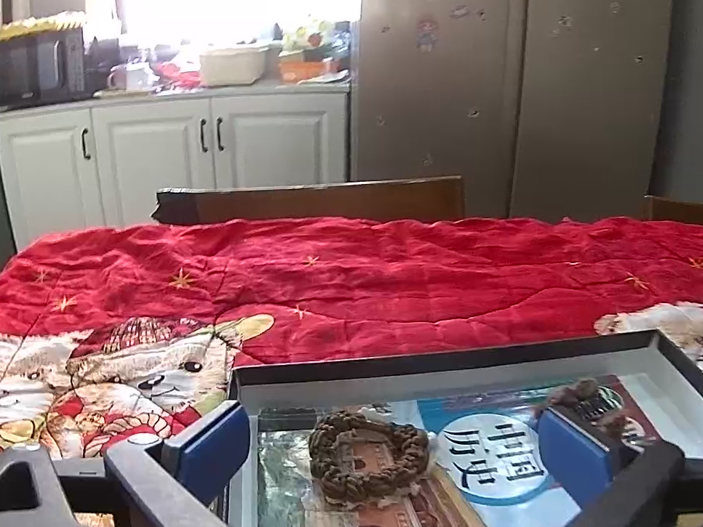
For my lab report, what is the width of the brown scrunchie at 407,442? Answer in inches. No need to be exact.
3 inches
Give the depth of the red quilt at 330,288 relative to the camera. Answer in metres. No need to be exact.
0.51 metres
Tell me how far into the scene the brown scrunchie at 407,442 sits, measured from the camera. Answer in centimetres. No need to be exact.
31 centimetres
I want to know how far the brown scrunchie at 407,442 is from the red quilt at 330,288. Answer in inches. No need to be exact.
9 inches
